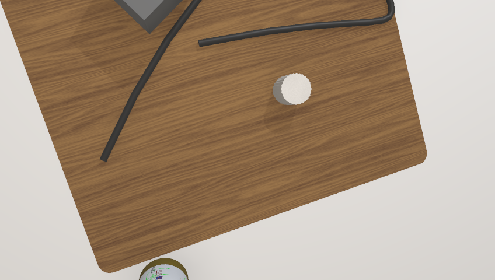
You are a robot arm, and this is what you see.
Q1. is the cap seen at (292,89) more distant from the lens than the spot at (449,160)
(Y/N)
A1. N

Q2. Which of these two is further from the camera: the spot at (375,141), the spot at (284,90)?
A2. the spot at (375,141)

Q3. Tell me the distance from the viewpoint to the spot at (275,162). (in centimetres)
A3. about 36.6 centimetres

